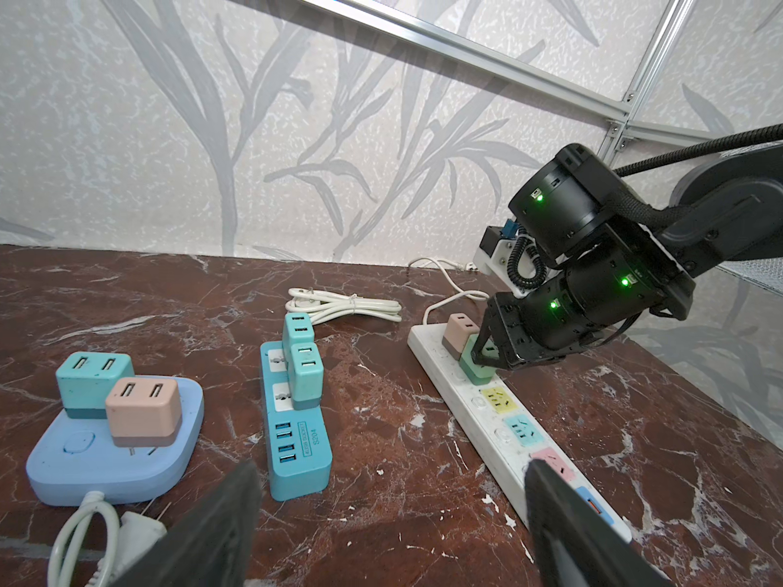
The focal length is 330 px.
Asked which side of the white power strip at (509, 439) the pale blue socket block at (88, 373) is on, which answer would be the truth, right or left?
A) left B) right
-> A
If the image is given a quarter turn counterclockwise, would the white power strip at (509, 439) end up below or above the teal power strip at (297, 439)?
A) below B) above
-> B
On which side of the teal power strip at (297, 439), right or left as the camera sees it, should a brace go so it doesn't tip when the gripper pushes it sideways?
A) left B) right
-> A
